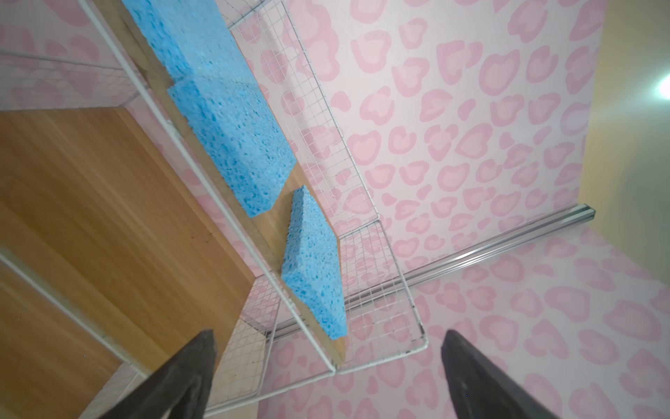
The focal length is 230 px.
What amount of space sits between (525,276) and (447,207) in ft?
0.808

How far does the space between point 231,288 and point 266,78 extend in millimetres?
315

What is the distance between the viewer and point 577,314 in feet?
1.596

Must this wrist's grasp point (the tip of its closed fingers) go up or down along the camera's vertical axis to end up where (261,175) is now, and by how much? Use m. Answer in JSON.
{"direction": "up", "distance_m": 0.071}

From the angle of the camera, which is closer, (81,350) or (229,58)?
(229,58)

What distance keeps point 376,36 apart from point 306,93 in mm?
137

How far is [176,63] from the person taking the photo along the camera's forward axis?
4.82 inches

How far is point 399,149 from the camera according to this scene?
0.480 metres

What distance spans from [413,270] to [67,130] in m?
0.722

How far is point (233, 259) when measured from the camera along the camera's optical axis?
1.210ft

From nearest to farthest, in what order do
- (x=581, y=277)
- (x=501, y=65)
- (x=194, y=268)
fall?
1. (x=194, y=268)
2. (x=501, y=65)
3. (x=581, y=277)

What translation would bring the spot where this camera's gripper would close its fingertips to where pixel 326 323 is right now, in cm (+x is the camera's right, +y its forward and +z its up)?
(0.1, 8.2, -2.9)

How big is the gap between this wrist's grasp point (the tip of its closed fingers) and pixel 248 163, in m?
0.099

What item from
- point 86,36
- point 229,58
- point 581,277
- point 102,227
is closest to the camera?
point 229,58

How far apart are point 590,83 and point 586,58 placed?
0.052m

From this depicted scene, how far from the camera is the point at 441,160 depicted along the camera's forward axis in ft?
1.648

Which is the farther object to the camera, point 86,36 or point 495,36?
point 495,36

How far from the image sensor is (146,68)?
0.389ft

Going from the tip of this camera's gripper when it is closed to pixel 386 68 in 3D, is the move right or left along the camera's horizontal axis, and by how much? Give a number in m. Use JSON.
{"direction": "right", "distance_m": 0.105}

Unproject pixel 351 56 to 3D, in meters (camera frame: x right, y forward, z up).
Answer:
(0.043, 0.382, 0.233)

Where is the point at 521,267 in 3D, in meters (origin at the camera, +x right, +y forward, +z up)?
(0.492, 0.586, -0.136)

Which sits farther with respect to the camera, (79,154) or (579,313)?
(579,313)

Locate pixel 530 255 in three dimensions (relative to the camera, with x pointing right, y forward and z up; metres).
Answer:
(0.522, 0.593, -0.109)

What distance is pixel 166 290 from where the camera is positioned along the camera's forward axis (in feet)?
0.824

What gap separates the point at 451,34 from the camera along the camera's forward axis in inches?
14.91

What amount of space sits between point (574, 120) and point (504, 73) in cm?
20.2

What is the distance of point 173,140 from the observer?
13.0 centimetres
